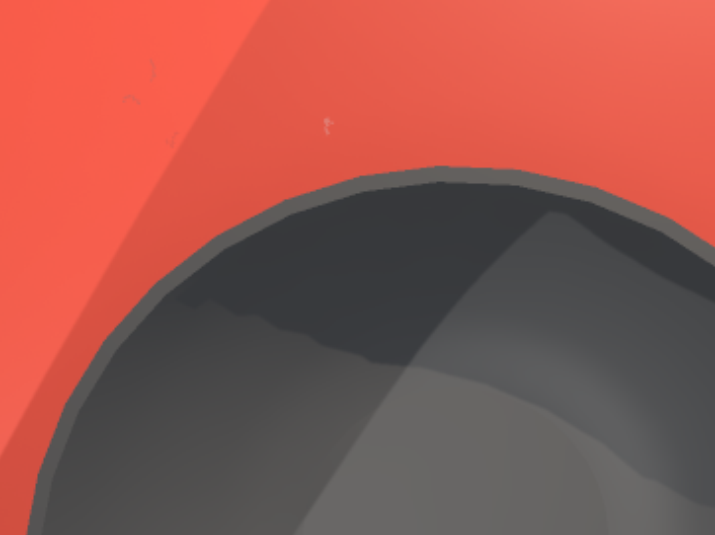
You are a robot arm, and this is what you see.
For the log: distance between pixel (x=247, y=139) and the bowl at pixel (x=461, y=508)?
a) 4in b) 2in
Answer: a
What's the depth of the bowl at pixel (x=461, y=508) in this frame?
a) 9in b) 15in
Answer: a
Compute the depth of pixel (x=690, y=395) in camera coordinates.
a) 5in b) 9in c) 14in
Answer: b
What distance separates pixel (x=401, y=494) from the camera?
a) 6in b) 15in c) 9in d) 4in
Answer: c
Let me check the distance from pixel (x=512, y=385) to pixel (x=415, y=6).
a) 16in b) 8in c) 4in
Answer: c
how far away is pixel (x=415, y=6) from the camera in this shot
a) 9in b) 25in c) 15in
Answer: a
